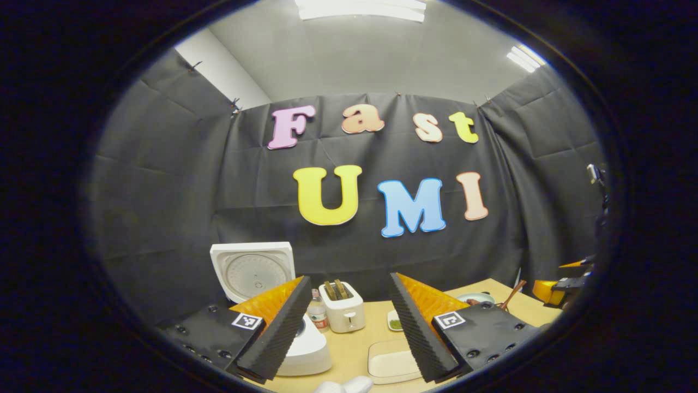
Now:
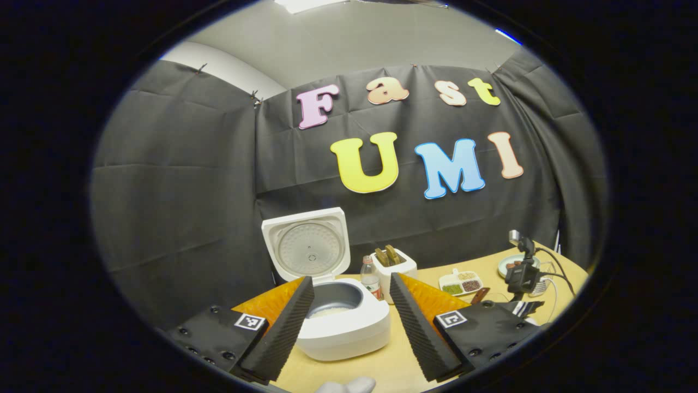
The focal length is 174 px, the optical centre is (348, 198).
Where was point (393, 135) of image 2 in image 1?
[359, 169]
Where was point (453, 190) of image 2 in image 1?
[412, 230]
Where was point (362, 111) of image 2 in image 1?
[333, 138]
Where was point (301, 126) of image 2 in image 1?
[269, 146]
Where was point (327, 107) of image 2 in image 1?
[299, 129]
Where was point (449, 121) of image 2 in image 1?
[419, 158]
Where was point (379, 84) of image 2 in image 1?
[357, 111]
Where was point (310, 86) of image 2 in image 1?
[289, 104]
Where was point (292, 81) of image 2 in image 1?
[278, 93]
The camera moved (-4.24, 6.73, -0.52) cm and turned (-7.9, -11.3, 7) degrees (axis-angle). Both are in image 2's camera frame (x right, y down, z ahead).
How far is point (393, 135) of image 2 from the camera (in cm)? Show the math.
Match in image 1: (359, 169)
Lens distortion: too large to triangulate
Depth by eye ≈ 87.6 cm
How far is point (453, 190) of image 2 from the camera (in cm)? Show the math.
Match in image 1: (412, 230)
Lens distortion: too large to triangulate
Depth by eye ≈ 81.9 cm
